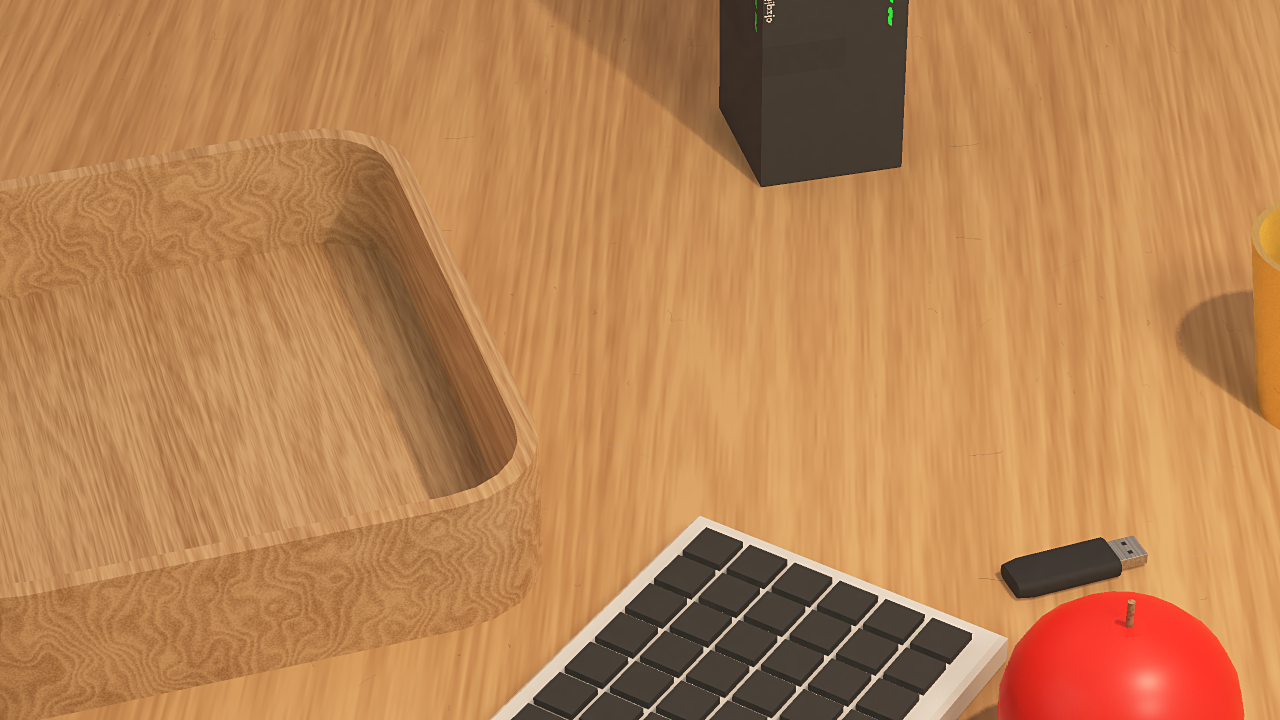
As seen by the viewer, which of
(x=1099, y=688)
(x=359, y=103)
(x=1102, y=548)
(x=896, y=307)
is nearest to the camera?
(x=1099, y=688)

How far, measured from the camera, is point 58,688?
105.5 centimetres

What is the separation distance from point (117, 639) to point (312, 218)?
0.29m

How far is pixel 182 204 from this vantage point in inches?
49.92

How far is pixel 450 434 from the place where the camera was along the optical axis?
118.8cm

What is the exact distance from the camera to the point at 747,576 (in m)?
1.09

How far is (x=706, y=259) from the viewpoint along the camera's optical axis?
1291mm

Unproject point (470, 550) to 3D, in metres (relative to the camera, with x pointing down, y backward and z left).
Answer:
(0.068, -1.078, 0.060)

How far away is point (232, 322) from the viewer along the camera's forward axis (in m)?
1.25

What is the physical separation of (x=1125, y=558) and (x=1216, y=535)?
0.141 feet

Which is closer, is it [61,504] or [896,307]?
[61,504]

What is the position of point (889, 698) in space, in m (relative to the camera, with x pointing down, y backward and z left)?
(0.116, -1.039, -0.086)

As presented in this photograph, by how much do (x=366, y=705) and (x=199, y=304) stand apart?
26.1 cm

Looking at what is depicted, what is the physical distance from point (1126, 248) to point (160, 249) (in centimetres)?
41.1

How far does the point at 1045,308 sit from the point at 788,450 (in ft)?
0.48

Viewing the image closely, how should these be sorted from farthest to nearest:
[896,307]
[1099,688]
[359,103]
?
[359,103], [896,307], [1099,688]

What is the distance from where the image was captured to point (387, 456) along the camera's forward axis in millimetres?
1177

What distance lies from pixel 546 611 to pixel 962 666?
6.11 inches

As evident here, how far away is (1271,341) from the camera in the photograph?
116.5 centimetres

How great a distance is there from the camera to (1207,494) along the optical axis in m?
1.16

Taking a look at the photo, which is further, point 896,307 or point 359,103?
point 359,103

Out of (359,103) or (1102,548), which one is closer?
(1102,548)

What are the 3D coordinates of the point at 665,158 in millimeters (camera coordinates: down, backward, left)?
(-90, -1358, -11)
